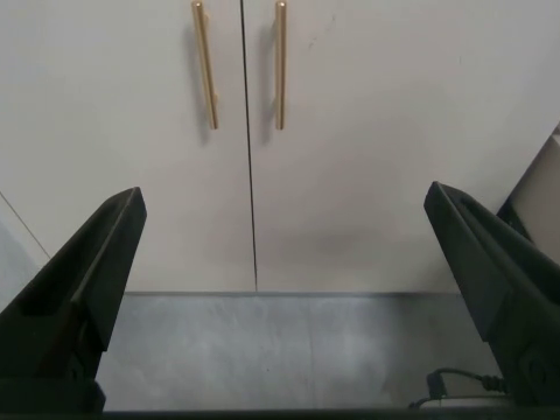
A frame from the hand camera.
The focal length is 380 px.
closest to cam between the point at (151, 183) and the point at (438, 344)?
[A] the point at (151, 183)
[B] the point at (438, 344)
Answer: A
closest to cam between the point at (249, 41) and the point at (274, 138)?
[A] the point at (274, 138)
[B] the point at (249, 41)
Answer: B
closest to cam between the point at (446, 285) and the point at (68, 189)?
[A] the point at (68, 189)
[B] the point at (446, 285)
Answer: A
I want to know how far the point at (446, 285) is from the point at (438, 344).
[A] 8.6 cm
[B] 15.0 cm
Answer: B
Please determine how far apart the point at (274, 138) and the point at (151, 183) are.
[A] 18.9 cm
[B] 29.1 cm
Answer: A
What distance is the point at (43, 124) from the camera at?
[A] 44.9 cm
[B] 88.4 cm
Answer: A
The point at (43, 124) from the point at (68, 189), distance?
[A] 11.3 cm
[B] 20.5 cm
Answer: A
